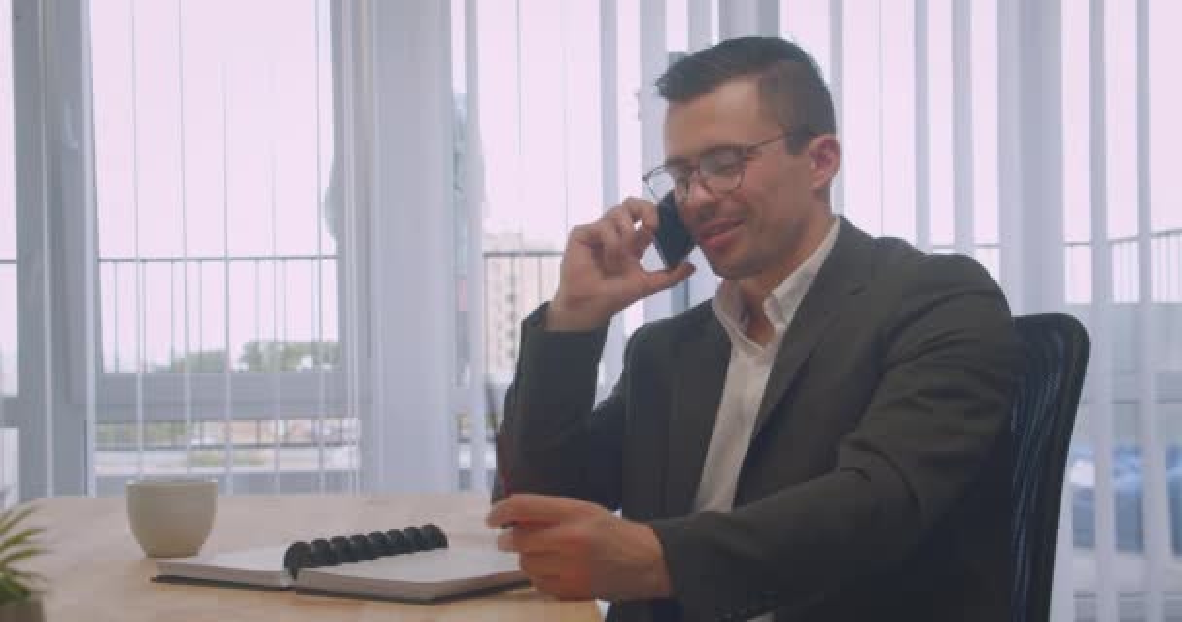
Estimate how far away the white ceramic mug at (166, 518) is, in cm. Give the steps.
Endpoints: (126, 511), (216, 511)
Actual size ≈ 9.9 cm
Size in the image = 216 − 126 = 90 px
Focal length ≈ 1420 px
Distance from the camera = focal length × actual size ÷ size in the image = 1420 × 9.9 ÷ 90 = 156.2 cm
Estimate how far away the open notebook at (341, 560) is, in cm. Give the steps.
Endpoints: (157, 562), (519, 565)
Actual size ≈ 35.1 cm
Size in the image = √((519 − 157)² + (565 − 562)²) = 362 px
Distance from the camera = focal length × actual size ÷ size in the image = 1420 × 35.1 ÷ 362 = 137.7 cm
